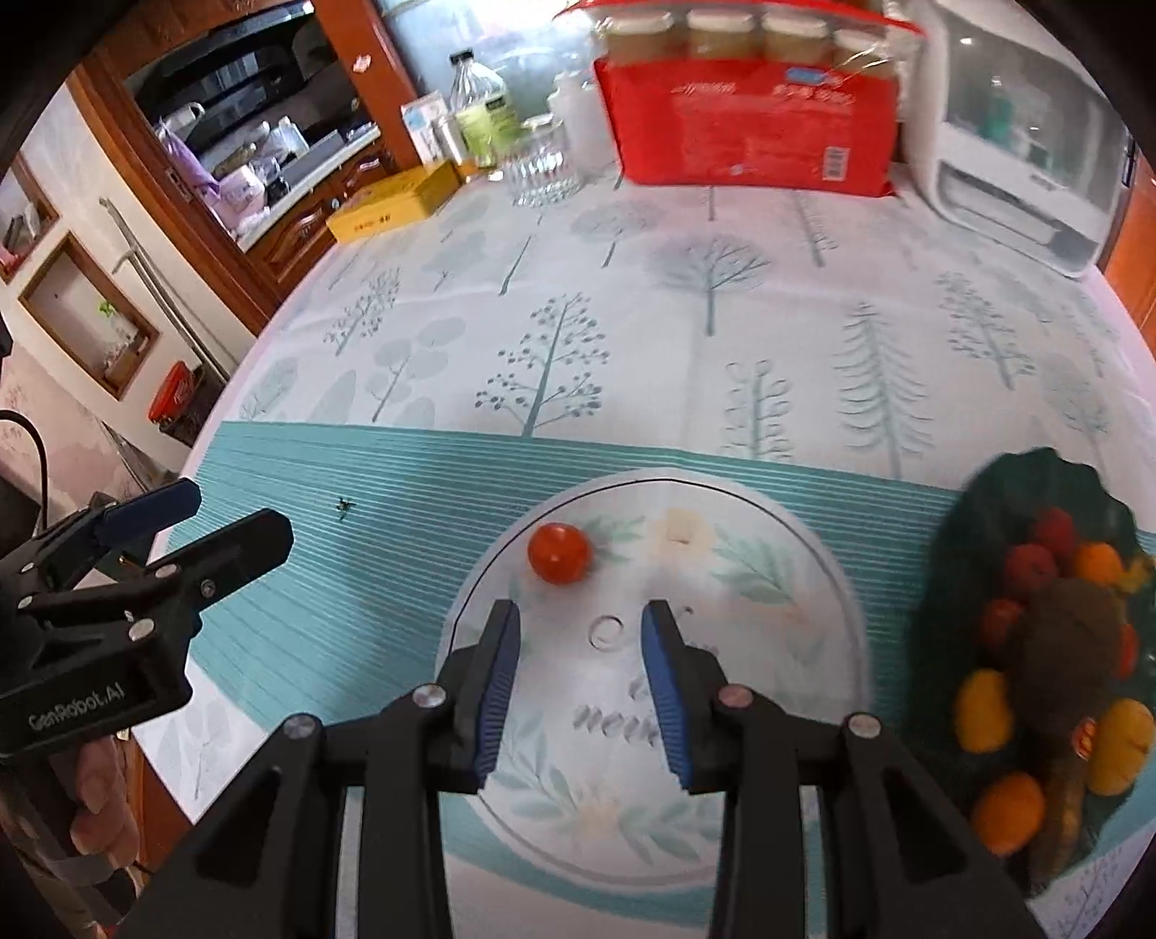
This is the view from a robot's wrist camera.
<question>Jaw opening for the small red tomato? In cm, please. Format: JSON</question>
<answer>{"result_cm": 3.0}</answer>
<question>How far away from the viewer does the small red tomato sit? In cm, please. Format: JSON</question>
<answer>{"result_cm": 19.1}</answer>
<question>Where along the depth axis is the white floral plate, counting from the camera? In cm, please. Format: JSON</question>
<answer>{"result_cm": 16.9}</answer>
